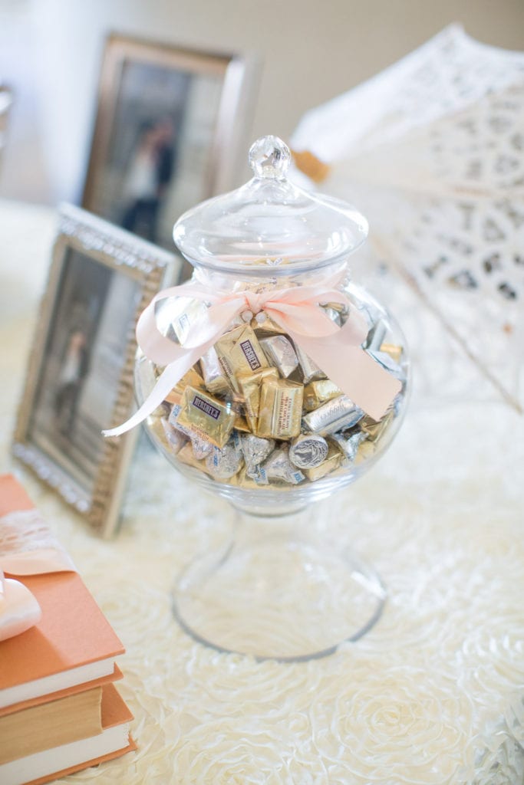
In the real world, how wide is the glass apothecary jar?
(A) 78 millimeters (B) 144 millimeters
Answer:
B
In the real world, how wide is the glass jar lid?
(A) 102 millimeters (B) 217 millimeters (C) 462 millimeters
Answer:
A
Let me know the length of the glass apothecary jar.
(A) 281 millimeters (B) 489 millimeters
Answer:
A
